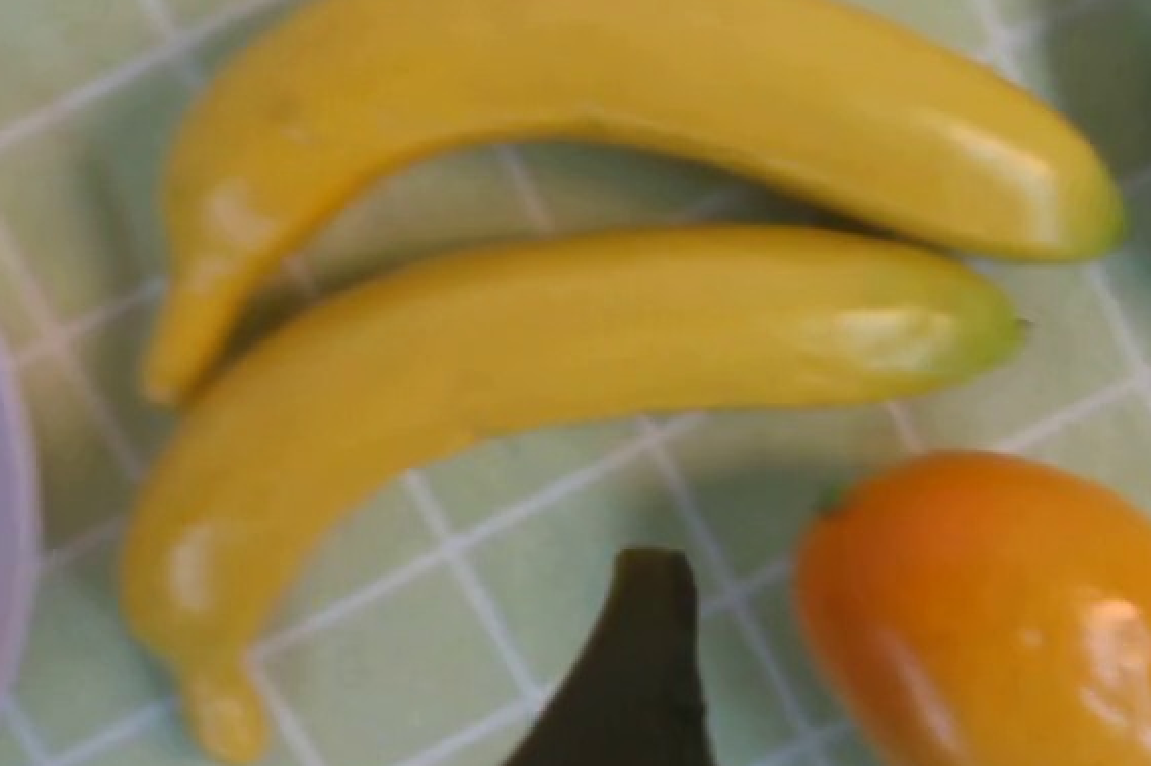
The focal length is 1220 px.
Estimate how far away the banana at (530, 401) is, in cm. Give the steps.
Actual span ≈ 14.9 cm
Edges: (126, 618), (843, 235)
Span in pixels = √((843 − 126)² + (618 − 235)²) = 813 px
Distance from the camera = focal length × actual span / span in pixels = 1220 × 14.9 / 813 = 22.4 cm
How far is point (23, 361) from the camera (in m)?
0.251
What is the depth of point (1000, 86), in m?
0.215
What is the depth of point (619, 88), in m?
0.209
